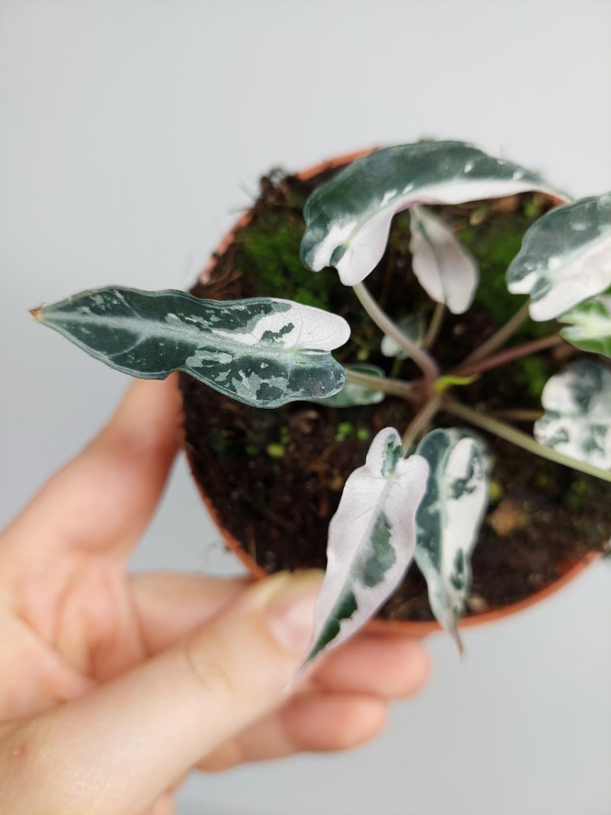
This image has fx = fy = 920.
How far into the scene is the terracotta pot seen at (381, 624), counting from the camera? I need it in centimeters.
18.6
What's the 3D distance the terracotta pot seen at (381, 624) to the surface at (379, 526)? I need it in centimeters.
5.6
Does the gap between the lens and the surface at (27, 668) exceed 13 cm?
Yes.
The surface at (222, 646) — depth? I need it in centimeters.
16.6
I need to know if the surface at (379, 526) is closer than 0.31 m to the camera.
Yes.
